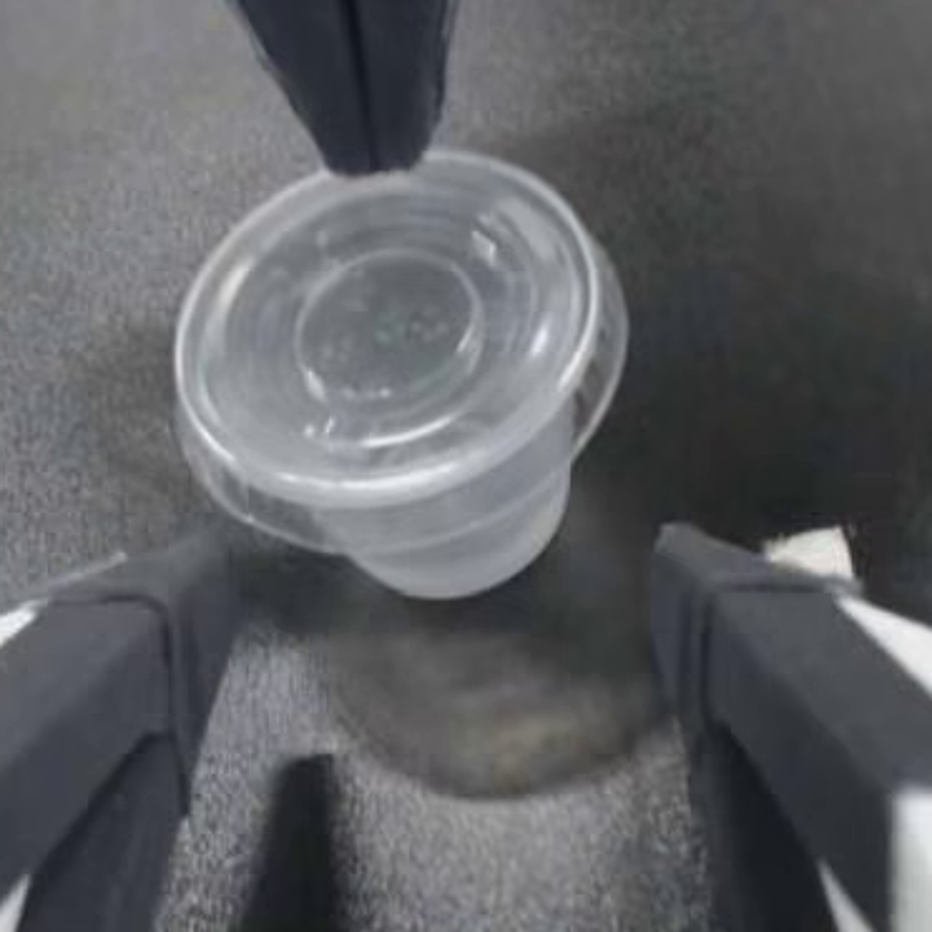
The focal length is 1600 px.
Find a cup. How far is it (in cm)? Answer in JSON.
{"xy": [398, 365], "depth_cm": 14.2}
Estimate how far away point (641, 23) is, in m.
0.210
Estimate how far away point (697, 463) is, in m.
0.174
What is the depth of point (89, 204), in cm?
21.5
